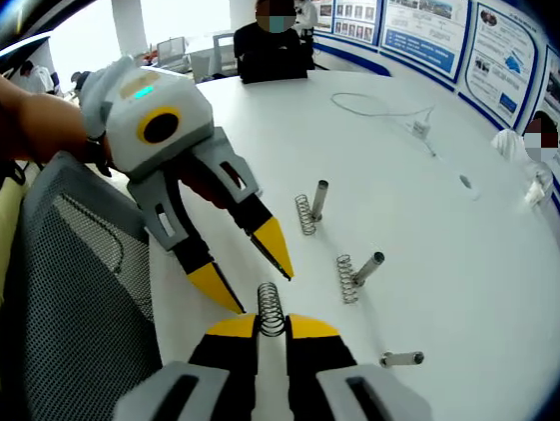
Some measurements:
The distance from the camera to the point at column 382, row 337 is 169 mm.
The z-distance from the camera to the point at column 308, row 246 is 236 mm.
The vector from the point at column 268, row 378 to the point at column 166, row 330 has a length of 113 mm.
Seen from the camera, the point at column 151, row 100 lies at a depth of 85 mm.
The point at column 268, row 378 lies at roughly 147 mm from the camera.
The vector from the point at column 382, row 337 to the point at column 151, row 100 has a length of 270 mm.
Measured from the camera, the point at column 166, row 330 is 169 mm away.
